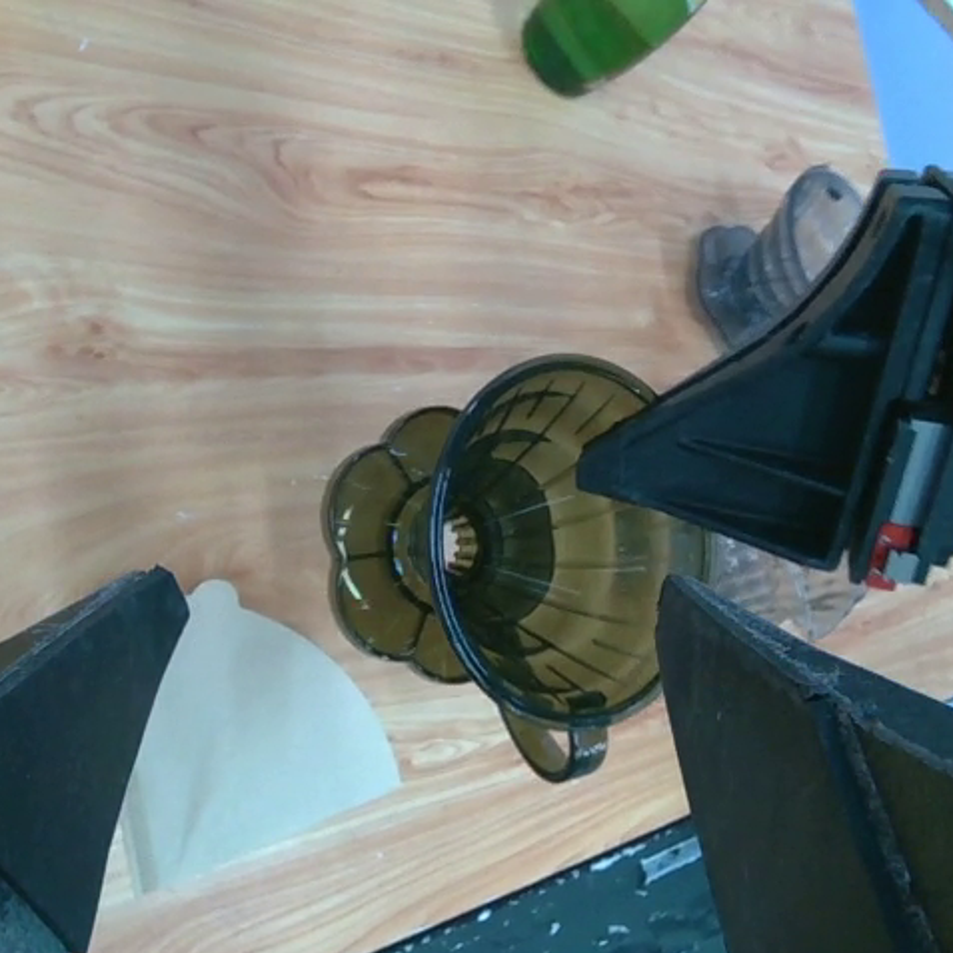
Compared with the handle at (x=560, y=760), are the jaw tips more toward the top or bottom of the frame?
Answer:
Top
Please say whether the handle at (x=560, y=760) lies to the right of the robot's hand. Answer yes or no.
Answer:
Yes
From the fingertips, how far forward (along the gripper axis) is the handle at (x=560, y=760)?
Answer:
1.5 cm
